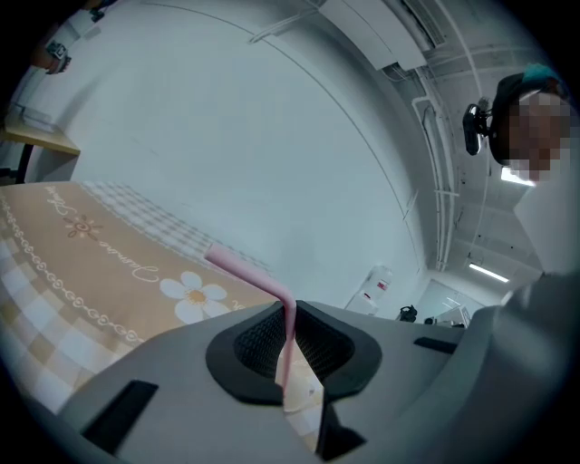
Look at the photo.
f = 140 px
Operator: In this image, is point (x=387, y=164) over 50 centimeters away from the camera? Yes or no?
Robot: yes
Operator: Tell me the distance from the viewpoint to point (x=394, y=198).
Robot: About 144.4 centimeters.
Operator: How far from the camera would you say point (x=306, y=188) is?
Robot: It's 94.2 centimeters away.
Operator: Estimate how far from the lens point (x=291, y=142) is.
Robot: Maybe 81.1 centimeters.
